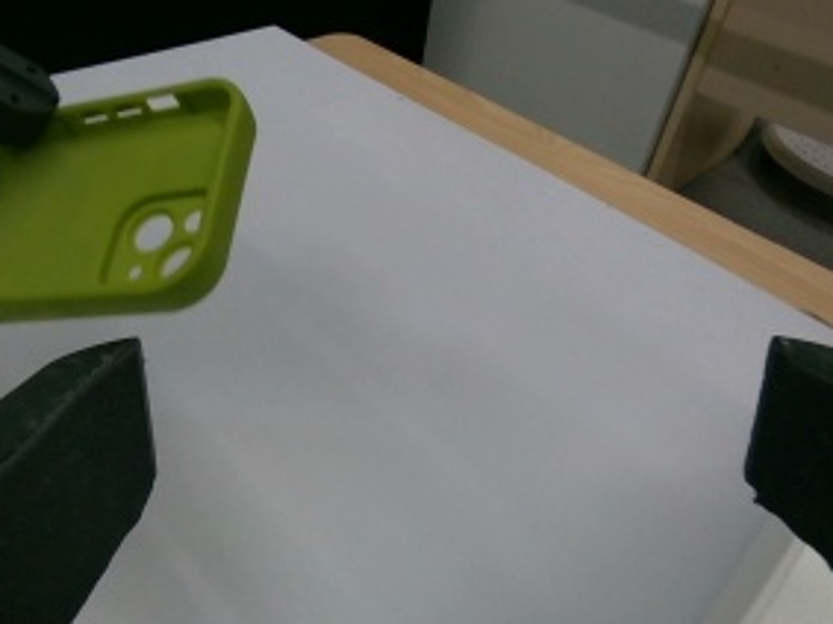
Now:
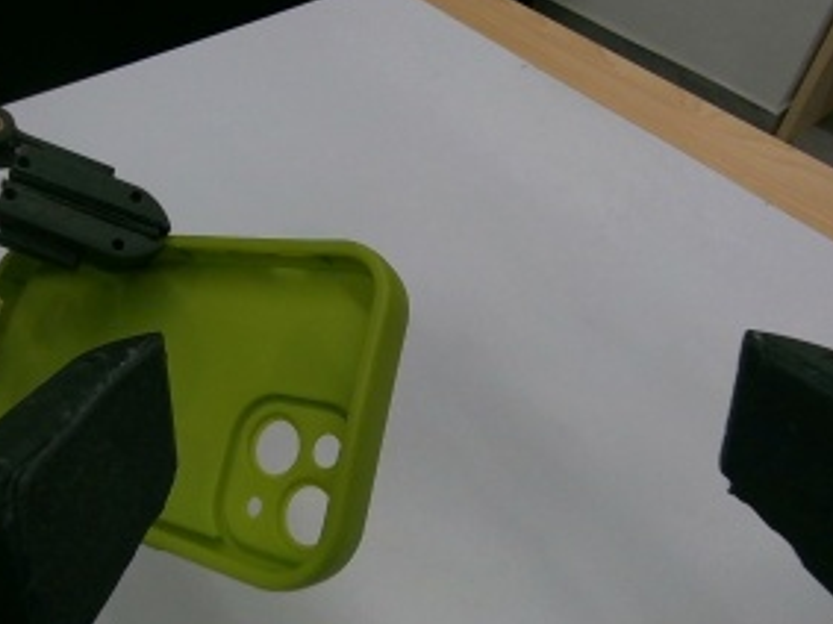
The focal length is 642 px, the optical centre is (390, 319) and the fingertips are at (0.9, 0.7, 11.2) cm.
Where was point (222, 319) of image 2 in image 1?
[103, 161]
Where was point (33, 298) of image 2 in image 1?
out of view
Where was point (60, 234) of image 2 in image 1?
out of view
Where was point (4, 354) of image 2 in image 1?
out of view
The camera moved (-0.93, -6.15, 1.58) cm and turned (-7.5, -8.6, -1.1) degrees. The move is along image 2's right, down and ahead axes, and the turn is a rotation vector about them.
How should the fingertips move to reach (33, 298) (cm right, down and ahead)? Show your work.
In image 1: out of view, so can't triangulate
Depth by eye ≈ 20.7 cm
Right of the camera = (x - centre x) × depth / focal length = (33 - 390) × 20.7 / 642 = -11.5 cm
Down from the camera = (y - centre y) × depth / focal length = (298 - 319) × 20.7 / 642 = -0.7 cm
From the fingertips = (right, down, depth) - fingertips = (-11.5, -0.7, 20.7) - (0.9, 0.7, 11.2) = (-12.4, -1.4, 9.5) cm
Between the fingers? no
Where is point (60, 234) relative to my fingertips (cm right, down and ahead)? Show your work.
In image 1: out of view, so can't triangulate
Depth by eye ≈ 16.2 cm
Right of the camera = (x - centre x) × depth / focal length = (60 - 390) × 16.2 / 642 = -8.3 cm
Down from the camera = (y - centre y) × depth / focal length = (234 - 319) × 16.2 / 642 = -2.1 cm
From the fingertips = (right, down, depth) - fingertips = (-8.3, -2.1, 16.2) - (0.9, 0.7, 11.2) = (-9.2, -2.8, 5.0) cm
Between the fingers? no
